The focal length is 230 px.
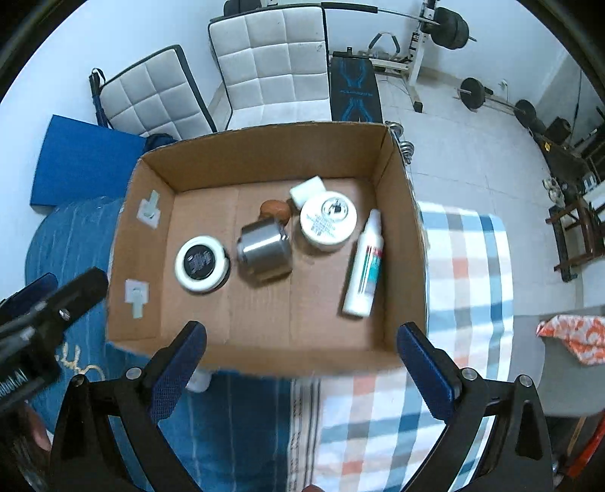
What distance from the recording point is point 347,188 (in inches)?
12.20

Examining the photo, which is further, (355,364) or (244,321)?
(244,321)

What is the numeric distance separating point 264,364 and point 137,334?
18.4 cm

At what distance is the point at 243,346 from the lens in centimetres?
27.1

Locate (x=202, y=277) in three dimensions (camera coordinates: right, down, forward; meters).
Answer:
(-0.120, 0.026, 0.266)

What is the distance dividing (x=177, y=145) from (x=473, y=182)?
145.9 cm

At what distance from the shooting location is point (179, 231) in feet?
1.034

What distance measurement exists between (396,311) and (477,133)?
1.766m

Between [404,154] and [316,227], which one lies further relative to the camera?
[404,154]

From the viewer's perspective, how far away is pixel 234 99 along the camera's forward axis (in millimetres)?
721

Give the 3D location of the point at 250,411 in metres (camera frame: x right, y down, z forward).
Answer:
(-0.067, 0.202, 0.251)

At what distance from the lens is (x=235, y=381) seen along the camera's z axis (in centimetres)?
26.2

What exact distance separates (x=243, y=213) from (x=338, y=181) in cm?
14.0

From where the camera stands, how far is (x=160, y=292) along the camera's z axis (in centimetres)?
29.3

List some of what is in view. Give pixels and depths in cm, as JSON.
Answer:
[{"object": "checked cloth", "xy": [465, 265], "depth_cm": 27.4}, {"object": "white spray bottle", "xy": [365, 265], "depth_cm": 25.2}, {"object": "open cardboard box", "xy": [264, 151], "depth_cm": 26.2}, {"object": "large white jar", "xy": [328, 220], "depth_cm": 26.1}, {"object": "small white container", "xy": [308, 189], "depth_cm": 27.8}, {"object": "black-and-white jar", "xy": [202, 262], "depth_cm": 27.2}]

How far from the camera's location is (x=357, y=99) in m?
1.047

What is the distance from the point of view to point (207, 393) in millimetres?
259

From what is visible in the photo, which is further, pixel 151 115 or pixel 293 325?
pixel 151 115
